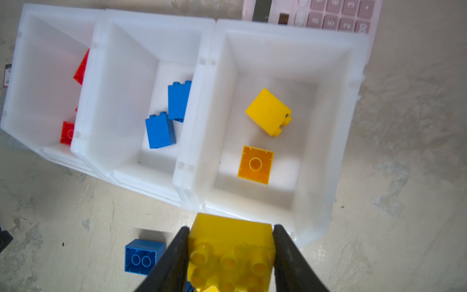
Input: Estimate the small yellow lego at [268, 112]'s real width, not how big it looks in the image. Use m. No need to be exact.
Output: 0.04m or so.
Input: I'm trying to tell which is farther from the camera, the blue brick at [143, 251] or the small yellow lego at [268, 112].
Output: Probably the blue brick.
